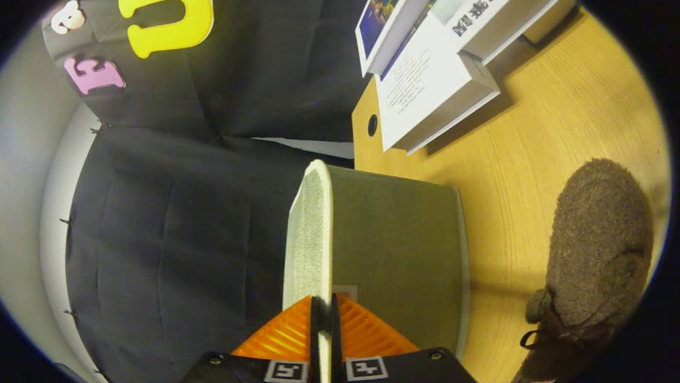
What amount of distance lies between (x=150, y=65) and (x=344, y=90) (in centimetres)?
69.7

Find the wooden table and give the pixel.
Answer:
[528,145]

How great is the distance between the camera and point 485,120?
214 mm

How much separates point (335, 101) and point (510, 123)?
0.665m

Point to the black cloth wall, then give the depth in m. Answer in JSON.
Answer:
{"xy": [175, 240], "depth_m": 0.792}

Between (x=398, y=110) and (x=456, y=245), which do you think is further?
(x=398, y=110)

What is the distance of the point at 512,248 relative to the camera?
0.174m

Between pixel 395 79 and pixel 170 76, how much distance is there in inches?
31.44

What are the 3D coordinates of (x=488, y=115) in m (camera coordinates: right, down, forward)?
(0.158, -0.093, 0.209)

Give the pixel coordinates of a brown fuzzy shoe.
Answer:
[598,240]

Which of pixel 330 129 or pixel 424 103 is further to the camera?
pixel 330 129

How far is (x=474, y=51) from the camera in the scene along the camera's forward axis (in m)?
0.144

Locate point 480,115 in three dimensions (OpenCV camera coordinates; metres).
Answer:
(0.155, -0.096, 0.220)

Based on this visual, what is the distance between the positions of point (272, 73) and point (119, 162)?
94.8cm

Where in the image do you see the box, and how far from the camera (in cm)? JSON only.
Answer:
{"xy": [399, 248], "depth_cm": 19.6}

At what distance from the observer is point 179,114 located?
83.2 cm

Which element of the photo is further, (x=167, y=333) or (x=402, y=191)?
(x=167, y=333)

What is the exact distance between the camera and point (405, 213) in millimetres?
211

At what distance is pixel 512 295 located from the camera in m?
0.158

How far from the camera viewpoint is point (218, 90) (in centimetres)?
70.9

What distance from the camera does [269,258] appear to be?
0.866m
